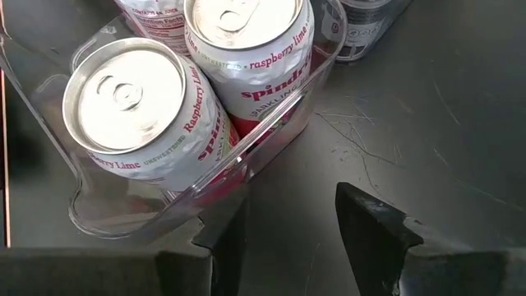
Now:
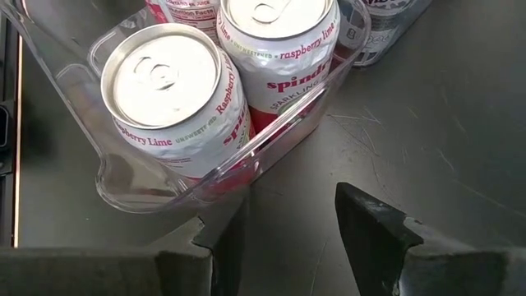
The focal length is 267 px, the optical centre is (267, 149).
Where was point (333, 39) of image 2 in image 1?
[306, 43]
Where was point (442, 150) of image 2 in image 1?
[436, 145]
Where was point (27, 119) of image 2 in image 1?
[13, 134]
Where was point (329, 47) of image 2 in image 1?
[304, 51]
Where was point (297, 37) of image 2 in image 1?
[267, 45]
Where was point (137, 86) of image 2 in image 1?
[101, 108]
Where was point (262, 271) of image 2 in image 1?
[255, 278]
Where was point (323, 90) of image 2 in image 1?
[300, 96]
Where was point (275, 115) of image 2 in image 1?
[256, 122]
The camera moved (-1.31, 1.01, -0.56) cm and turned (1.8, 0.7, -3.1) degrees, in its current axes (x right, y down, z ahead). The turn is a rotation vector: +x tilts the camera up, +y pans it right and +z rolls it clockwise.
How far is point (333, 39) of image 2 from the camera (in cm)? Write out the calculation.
In image 1: (306, 43)
Lens distortion: small
Corrected for the turn = (306, 43) rotated by (-1.8, -0.7, 3.1) degrees = (308, 55)
Parallax in x = 308 - 333 = -25 px
Pixels from centre = 308 - 267 = 41 px
Depth = (focal length * move right - pixels from centre * move ahead) / parallax = (267 * (-1.31) - 41 * (-0.56)) / (-25) = (-349.77 - (-22.96)) / (-25) = -326.81 / (-25) = 13.1 cm
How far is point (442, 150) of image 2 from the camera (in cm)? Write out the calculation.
In image 1: (436, 145)
Lens distortion: small
Corrected for the turn = (436, 145) rotated by (-1.8, -0.7, 3.1) degrees = (431, 162)
Parallax in y = 162 - 150 = 12 px
Pixels from centre = 162 - 149 = 13 px
Depth = (focal length * move down - pixels from centre * move ahead) / parallax = (267 * 1.01 - 13 * (-0.56)) / 12 = (269.67 - (-7.28)) / 12 = 276.95 / 12 = 23.1 cm
